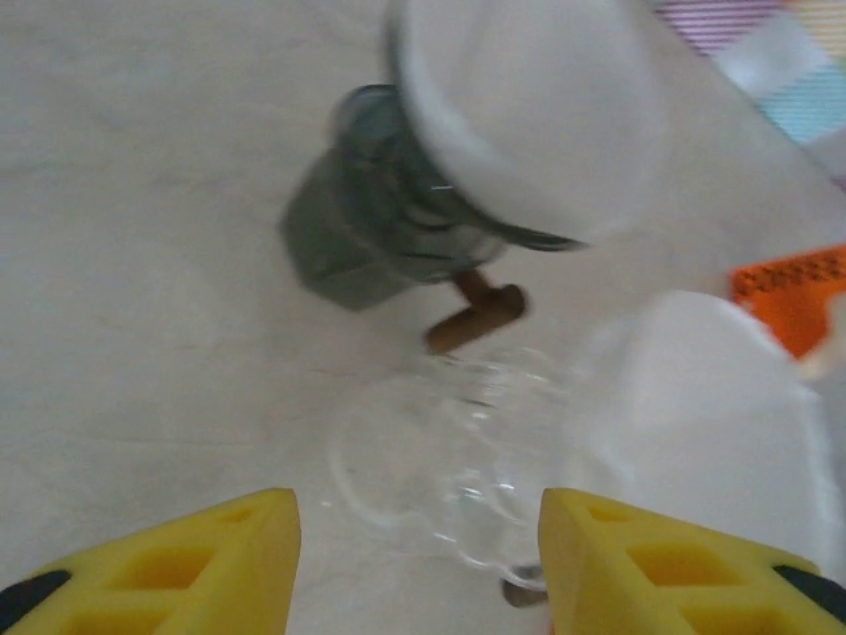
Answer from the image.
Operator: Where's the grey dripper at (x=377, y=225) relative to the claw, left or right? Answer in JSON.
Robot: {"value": "left"}
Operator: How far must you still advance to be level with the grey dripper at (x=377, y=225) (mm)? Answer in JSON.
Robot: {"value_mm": 146}
